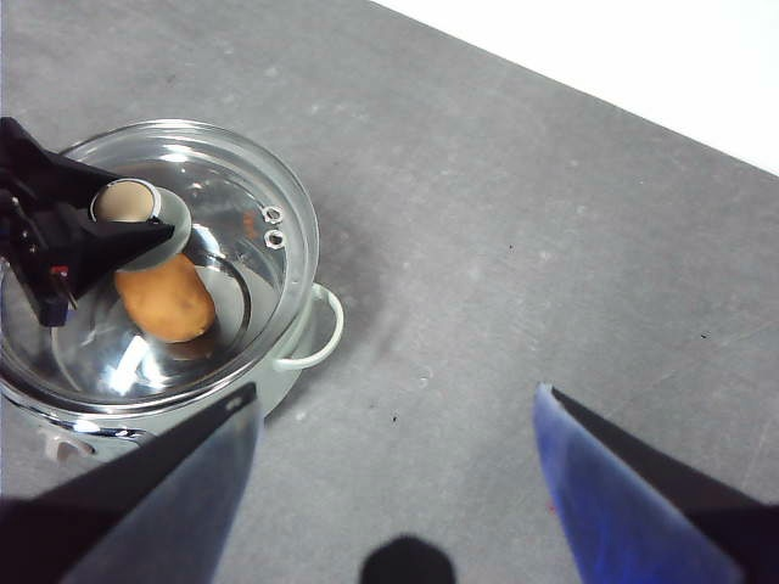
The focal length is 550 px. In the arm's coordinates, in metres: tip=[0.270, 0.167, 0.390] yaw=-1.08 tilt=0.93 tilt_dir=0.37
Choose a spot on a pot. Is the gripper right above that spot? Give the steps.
Pot: pixel (275, 375)
Going straight down, the gripper lands at: (324, 558)
Gap right in the image ≈ -0.050 m
Gap up in the image ≈ 0.114 m
Image right, in the arm's axes = (cos(yaw), sin(yaw)) = (cos(-1.08), sin(-1.08)) = (0.471, -0.882)
Image up, in the arm's axes = (-sin(yaw), cos(yaw)) = (0.882, 0.471)
Move = gap right * image right + gap up * image up = -0.050 * (0.471, -0.882) + 0.114 * (0.882, 0.471) = (0.077, 0.098) m
New position = tip + move = (0.270, 0.167) + (0.077, 0.098) = (0.347, 0.265) m
Distance to move = sqrt(0.077^2 + 0.098^2) = 0.125 m
Lined up (within 0.02 m)? 0.125 >= 0.02, so no
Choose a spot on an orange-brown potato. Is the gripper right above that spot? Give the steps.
Orange-brown potato: pixel (166, 302)
Going straight down, the gripper lands at: (324, 558)
Gap right in the image ≈ -0.138 m
Gap up in the image ≈ 0.164 m
Image right, in the arm's axes = (cos(yaw), sin(yaw)) = (cos(-1.08), sin(-1.08)) = (0.471, -0.882)
Image up, in the arm's axes = (-sin(yaw), cos(yaw)) = (0.882, 0.471)
Move = gap right * image right + gap up * image up = -0.138 * (0.471, -0.882) + 0.164 * (0.882, 0.471) = (0.080, 0.199) m
New position = tip + move = (0.270, 0.167) + (0.080, 0.199) = (0.350, 0.366) m
Distance to move = sqrt(0.080^2 + 0.199^2) = 0.214 m
Lined up (within 0.02 m)? 0.214 >= 0.02, so no
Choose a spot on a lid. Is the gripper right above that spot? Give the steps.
Lid: pixel (220, 183)
Going straight down, the gripper lands at: (324, 558)
Gap right in the image ≈ -0.111 m
Gap up in the image ≈ 0.262 m
Image right, in the arm's axes = (cos(yaw), sin(yaw)) = (cos(-1.08), sin(-1.08)) = (0.471, -0.882)
Image up, in the arm's axes = (-sin(yaw), cos(yaw)) = (0.882, 0.471)
Move = gap right * image right + gap up * image up = -0.111 * (0.471, -0.882) + 0.262 * (0.882, 0.471) = (0.179, 0.221) m
New position = tip + move = (0.270, 0.167) + (0.179, 0.221) = (0.449, 0.388) m
Distance to move = sqrt(0.179^2 + 0.221^2) = 0.284 m
Lined up (within 0.02 m)? 0.284 >= 0.02, so no
